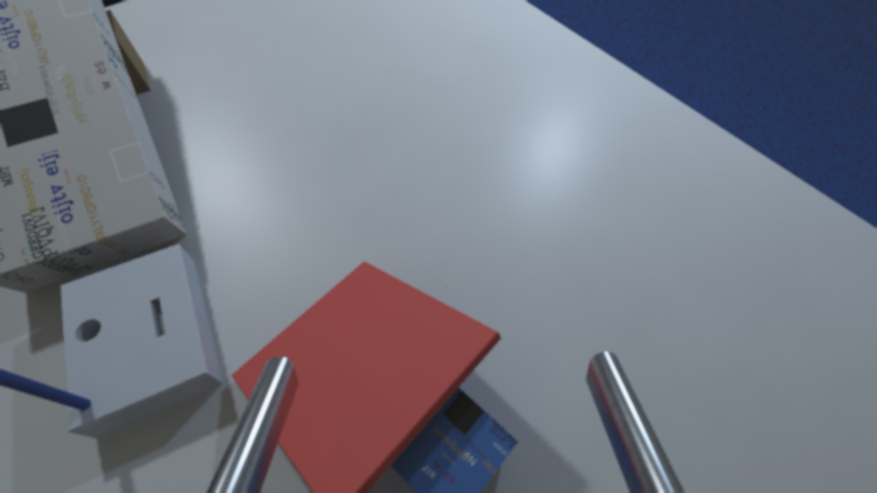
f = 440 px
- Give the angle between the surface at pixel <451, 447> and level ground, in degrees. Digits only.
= 0
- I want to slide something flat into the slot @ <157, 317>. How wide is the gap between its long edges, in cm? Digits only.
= 0.5
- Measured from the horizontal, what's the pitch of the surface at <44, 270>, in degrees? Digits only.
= 74
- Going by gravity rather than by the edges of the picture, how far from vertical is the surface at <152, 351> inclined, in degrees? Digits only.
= 90
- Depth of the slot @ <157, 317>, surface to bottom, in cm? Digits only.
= 0.6
